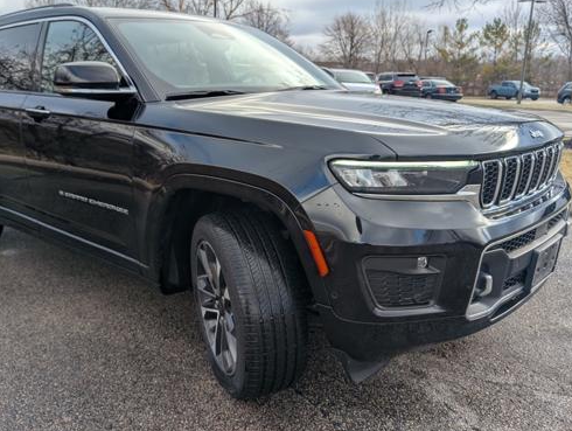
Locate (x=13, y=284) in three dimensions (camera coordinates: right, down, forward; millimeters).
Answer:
(-1942, 491, 3705)

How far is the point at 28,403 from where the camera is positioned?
237 centimetres

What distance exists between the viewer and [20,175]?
344 cm

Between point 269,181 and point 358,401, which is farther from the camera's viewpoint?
point 358,401

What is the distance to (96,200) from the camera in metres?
2.84

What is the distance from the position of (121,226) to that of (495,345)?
2099 millimetres

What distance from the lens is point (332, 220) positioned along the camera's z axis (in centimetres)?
186

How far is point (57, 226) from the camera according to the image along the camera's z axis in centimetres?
324

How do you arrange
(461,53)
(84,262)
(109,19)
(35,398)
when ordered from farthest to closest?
(461,53)
(84,262)
(109,19)
(35,398)

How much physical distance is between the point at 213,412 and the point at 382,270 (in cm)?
105

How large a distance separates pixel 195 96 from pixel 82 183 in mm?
836

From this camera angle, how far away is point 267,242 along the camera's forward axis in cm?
215

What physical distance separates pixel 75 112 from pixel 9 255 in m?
2.05

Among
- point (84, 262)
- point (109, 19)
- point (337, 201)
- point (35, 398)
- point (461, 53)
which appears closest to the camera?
point (337, 201)

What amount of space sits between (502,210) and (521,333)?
1334 mm

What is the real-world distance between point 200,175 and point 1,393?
1.40 metres

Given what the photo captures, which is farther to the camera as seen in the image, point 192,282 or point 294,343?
point 192,282

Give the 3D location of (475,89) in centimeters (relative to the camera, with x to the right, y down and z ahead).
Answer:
(1748, -1168, 4955)

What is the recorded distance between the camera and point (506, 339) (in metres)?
3.03

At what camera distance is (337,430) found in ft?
7.36

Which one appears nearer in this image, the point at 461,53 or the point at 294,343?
the point at 294,343

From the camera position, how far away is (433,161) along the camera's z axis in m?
1.87

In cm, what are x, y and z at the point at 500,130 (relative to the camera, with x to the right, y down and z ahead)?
(86, -35, 218)
